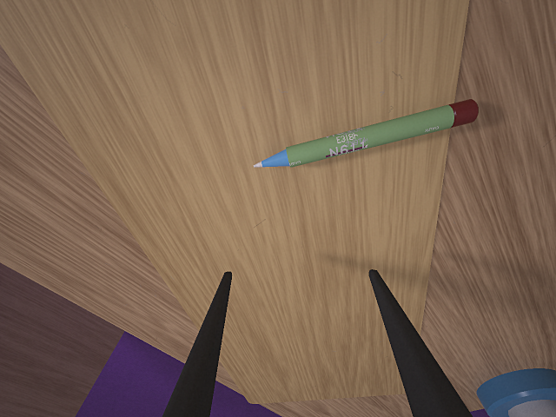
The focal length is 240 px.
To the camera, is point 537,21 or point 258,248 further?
point 258,248

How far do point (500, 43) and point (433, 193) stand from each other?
76mm

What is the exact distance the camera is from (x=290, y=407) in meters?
0.331

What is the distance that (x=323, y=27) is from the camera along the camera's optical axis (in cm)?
10.7

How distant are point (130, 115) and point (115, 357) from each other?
100.03 inches

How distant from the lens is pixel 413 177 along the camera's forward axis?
0.144 m

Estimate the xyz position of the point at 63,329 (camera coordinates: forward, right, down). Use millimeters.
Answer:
(885, -783, 443)

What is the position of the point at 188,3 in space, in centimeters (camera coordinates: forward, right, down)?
(10.3, -3.8, -8.7)

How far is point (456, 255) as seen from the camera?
0.177 meters

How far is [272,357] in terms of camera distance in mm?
258

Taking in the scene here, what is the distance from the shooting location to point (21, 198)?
16.0cm

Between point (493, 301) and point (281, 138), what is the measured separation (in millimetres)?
225

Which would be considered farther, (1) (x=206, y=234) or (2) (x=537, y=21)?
(1) (x=206, y=234)

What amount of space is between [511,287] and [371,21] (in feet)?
0.737

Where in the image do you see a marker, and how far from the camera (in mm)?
[375, 135], 120 mm

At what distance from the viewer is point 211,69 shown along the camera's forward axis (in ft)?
0.382

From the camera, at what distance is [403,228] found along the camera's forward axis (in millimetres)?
164
